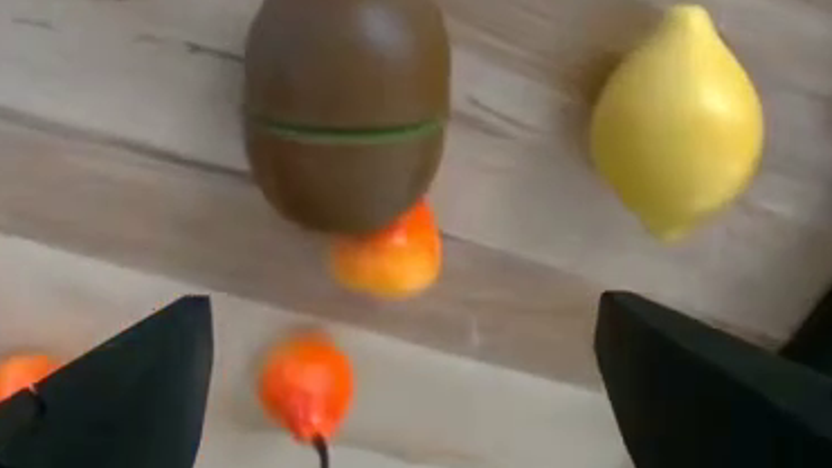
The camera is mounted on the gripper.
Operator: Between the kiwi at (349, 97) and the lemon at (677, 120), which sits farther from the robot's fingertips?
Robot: the lemon
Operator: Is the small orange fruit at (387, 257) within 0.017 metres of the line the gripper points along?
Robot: no
